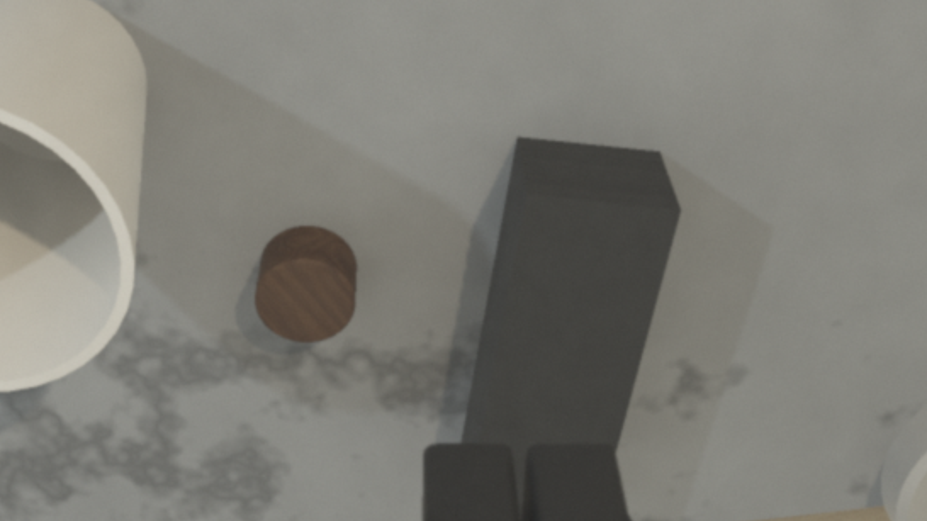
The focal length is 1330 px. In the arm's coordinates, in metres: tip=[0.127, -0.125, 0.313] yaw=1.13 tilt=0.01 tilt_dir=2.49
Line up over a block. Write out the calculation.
Block: at (569, 296)
Spot straight below the gripper: above the picture
Error right in the picture ≈ 0.042 m
Error up in the picture ≈ -0.141 m
Picture right, in the arm's axes = (cos(yaw), sin(yaw)) = (cos(1.13), sin(1.13)) = (0.427, 0.904)
Picture up, in the arm's axes = (-sin(yaw), cos(yaw)) = (-0.904, 0.427)
Move = error right × picture right + error up × picture up = 0.042 × (0.427, 0.904) + (-0.141) × (-0.904, 0.427) = (0.145, -0.022) m
Target = tip + move = (0.127, -0.125) + (0.145, -0.022) = (0.272, -0.147) m
Distance to move = √(0.145² + (-0.022)²) = 0.147 m
Lined up already (within 0.02 m)? 0.147 ≥ 0.02, so no
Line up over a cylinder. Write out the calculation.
Cylinder: at (306, 284)
Spot straight below the gripper: above the picture
Error right in the picture ≈ -0.036 m
Error up in the picture ≈ -0.145 m
Picture right, in the arm's axes = (cos(yaw), sin(yaw)) = (cos(1.13), sin(1.13)) = (0.427, 0.904)
Picture up, in the arm's axes = (-sin(yaw), cos(yaw)) = (-0.904, 0.427)
Move = error right × picture right + error up × picture up = -0.036 × (0.427, 0.904) + (-0.145) × (-0.904, 0.427) = (0.116, -0.094) m
Target = tip + move = (0.127, -0.125) + (0.116, -0.094) = (0.243, -0.219) m
Distance to move = √(0.116² + (-0.094)²) = 0.149 m
Lined up already (within 0.02 m)? 0.149 ≥ 0.02, so no
